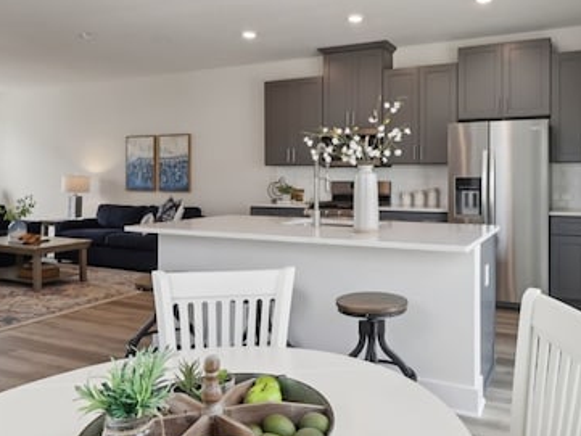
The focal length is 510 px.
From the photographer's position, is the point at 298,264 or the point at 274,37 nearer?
the point at 298,264

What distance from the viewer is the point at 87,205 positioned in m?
8.51

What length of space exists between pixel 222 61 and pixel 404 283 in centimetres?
473

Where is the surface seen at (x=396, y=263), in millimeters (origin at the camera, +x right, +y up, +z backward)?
(601, -249, -2836)

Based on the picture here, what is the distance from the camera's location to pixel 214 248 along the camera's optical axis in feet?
11.2

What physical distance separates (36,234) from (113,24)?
2.81 meters

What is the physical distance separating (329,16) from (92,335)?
3326 millimetres

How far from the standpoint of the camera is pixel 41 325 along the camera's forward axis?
14.9 ft

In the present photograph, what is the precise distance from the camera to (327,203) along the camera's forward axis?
600 cm

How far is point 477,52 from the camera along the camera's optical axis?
483 centimetres

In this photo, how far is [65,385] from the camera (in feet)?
4.36

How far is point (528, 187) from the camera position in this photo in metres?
4.42

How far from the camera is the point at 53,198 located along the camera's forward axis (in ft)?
29.4

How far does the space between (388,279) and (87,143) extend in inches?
270

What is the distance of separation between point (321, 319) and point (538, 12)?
3339mm

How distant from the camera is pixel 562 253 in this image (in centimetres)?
441

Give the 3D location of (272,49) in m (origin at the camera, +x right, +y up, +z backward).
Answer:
(-0.19, 1.96, -5.88)

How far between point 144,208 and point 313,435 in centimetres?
688

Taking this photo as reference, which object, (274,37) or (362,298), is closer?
(362,298)

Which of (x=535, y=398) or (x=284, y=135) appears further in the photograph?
(x=284, y=135)

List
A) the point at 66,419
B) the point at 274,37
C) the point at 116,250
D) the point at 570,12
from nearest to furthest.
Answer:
1. the point at 66,419
2. the point at 570,12
3. the point at 274,37
4. the point at 116,250

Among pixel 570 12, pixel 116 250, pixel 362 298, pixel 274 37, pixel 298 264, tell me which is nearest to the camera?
pixel 362 298

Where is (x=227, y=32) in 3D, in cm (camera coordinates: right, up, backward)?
(-63, 191, -528)
